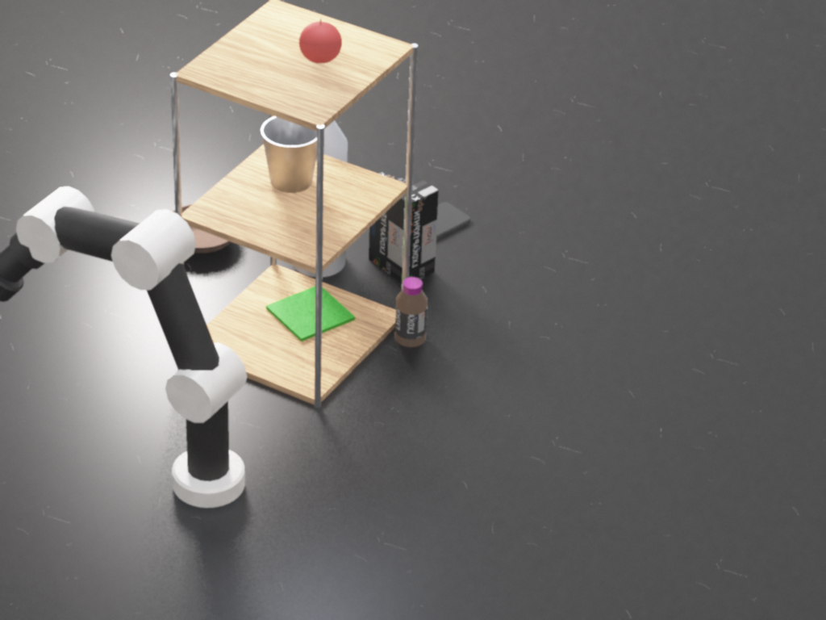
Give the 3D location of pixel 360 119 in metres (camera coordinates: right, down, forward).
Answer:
(-0.093, -0.341, 4.312)

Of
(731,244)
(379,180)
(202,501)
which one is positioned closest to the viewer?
(202,501)

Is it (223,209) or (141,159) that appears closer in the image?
(223,209)

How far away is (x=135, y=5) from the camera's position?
15.106 feet

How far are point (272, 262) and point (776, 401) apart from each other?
0.847 m

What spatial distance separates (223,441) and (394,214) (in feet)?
1.945

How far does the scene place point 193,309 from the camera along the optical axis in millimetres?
3333

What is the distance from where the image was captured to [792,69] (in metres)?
4.497

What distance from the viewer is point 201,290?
3892 millimetres

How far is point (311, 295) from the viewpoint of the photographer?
12.665 ft

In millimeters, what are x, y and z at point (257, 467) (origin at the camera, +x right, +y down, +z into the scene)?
(-229, 232, 3550)

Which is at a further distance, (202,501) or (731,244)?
(731,244)

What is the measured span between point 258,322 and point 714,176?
2.948 feet

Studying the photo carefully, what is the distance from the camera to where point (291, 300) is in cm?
384.8

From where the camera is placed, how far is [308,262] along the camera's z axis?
11.563 feet

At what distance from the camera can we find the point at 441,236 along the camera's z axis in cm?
402.7

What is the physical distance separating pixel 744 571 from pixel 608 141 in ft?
3.622
